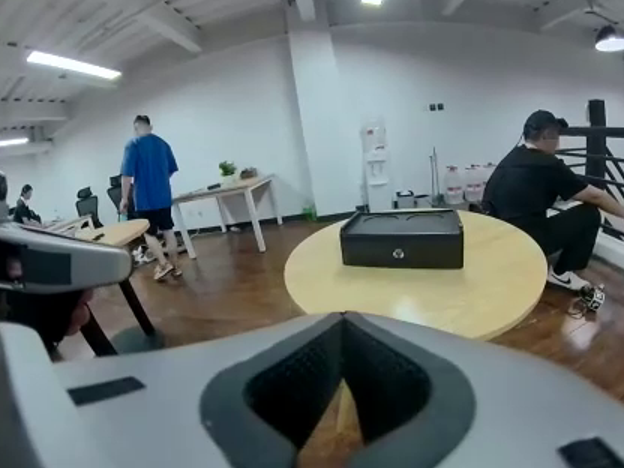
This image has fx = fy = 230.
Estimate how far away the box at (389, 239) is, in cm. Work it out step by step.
Actual size ≈ 23.6 cm
Edge pixels: (339, 239), (464, 239)
Size in pixels = 464 - 339 = 125 px
Distance from the camera = focal length × actual size / size in pixels = 230 × 23.6 / 125 = 43.4 cm
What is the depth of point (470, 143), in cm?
289.9
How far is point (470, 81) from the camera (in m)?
2.70
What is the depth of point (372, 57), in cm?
266.4
